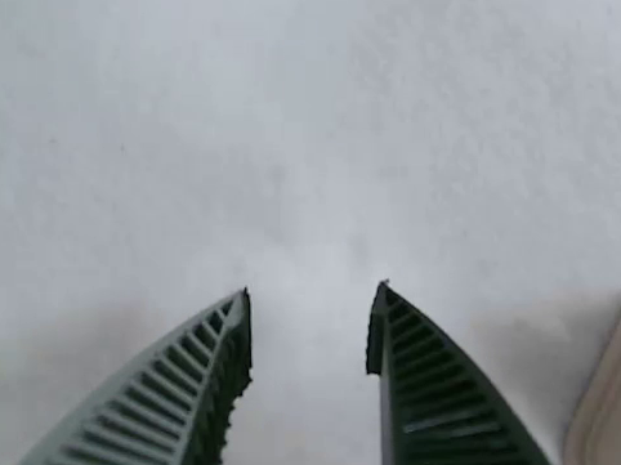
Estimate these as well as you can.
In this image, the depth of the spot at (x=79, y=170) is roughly 16.8 cm.
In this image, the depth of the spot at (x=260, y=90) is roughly 16.8 cm.
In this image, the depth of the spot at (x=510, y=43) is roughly 17.0 cm.
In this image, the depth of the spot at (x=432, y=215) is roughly 17.2 cm.
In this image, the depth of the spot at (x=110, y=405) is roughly 9.4 cm.
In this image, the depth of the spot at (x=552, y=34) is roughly 17.1 cm.
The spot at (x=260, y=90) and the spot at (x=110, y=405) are 10.3 cm apart.
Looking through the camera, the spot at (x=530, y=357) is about 18.1 cm away.
